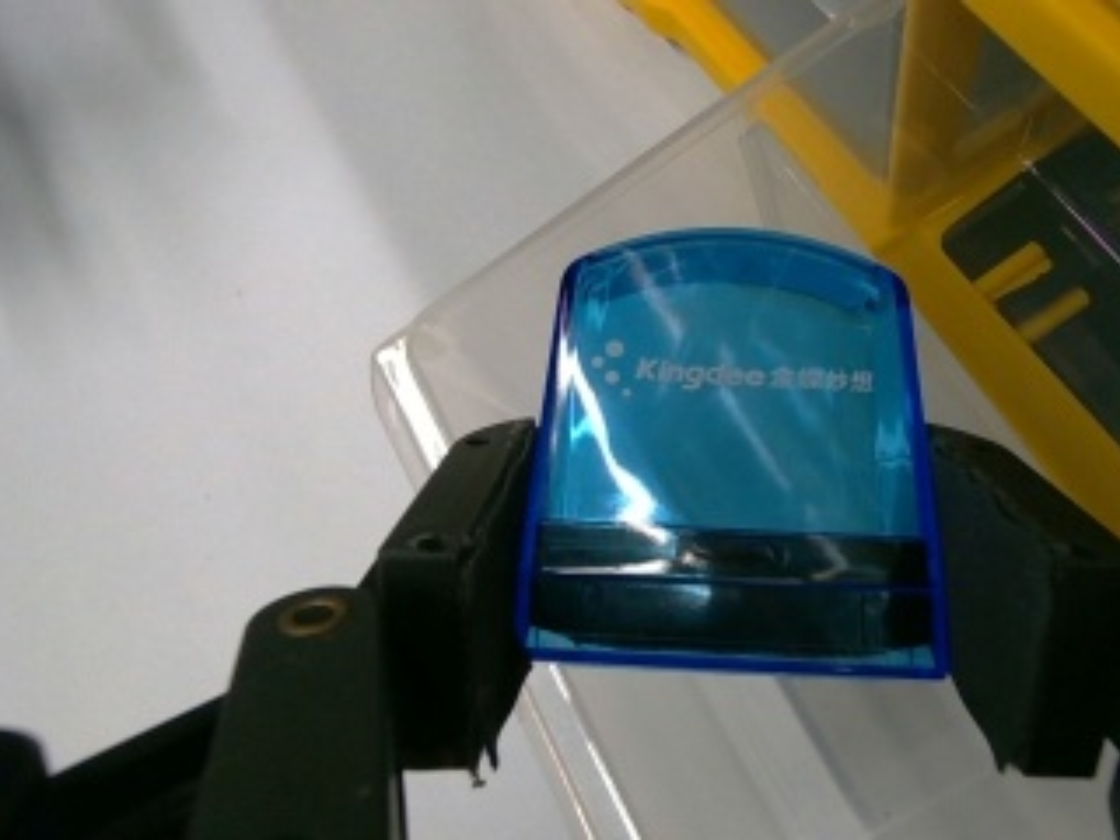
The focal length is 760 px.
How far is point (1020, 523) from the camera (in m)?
0.072
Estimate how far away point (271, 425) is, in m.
0.252
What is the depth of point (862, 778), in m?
0.183
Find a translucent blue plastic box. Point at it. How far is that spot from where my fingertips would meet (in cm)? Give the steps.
Where the fingertips would meet: at (706, 464), depth ≈ 11.2 cm
Translucent blue plastic box: at (729, 474), depth ≈ 8.5 cm
Ahead = object depth - fingertip depth = 8.5 - 11.2 = -2.7 cm
Right of the fingertips ≈ 0.0 cm
Down from the fingertips ≈ 0.0 cm
Straight-line distance = √(ahead² + right² + down²) = √((-2.7)² + 0.0² + 0.0²) = 2.7 cm
